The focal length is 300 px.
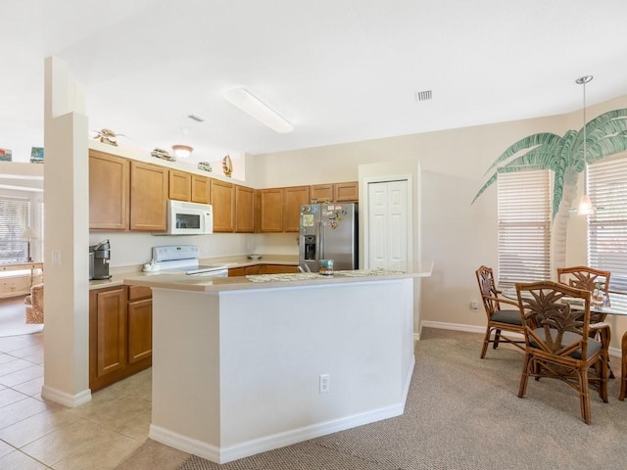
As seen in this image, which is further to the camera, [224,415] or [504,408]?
[504,408]

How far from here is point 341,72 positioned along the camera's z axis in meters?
2.89

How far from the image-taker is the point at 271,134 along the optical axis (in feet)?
15.3

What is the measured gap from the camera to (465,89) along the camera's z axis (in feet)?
10.6

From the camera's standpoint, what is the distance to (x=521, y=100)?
11.5 ft

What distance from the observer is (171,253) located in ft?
13.1

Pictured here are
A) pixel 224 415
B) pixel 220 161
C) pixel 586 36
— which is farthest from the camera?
pixel 220 161

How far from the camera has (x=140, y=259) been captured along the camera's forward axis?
146 inches

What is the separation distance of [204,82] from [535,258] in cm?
468

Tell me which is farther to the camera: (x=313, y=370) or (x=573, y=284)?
(x=573, y=284)

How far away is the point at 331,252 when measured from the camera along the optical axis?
4.50 metres

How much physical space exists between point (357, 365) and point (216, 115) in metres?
3.41

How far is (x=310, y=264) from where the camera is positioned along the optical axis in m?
4.68

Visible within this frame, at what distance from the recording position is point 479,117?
4047 mm

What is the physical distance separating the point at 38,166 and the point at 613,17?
8.02m

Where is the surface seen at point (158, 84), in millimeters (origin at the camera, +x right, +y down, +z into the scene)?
(-1595, -1545, 3049)

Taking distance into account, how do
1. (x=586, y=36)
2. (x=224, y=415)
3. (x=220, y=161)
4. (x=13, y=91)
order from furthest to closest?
1. (x=220, y=161)
2. (x=13, y=91)
3. (x=586, y=36)
4. (x=224, y=415)

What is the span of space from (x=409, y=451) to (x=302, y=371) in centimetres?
83

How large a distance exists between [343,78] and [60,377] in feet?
12.3

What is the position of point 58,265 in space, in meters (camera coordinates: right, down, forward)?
(-2.19, 0.26, 2.54)

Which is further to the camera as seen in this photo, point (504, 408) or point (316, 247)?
point (316, 247)

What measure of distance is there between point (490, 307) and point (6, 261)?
9579 mm

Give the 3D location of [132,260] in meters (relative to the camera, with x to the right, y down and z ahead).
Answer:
(-2.20, 0.32, 3.61)
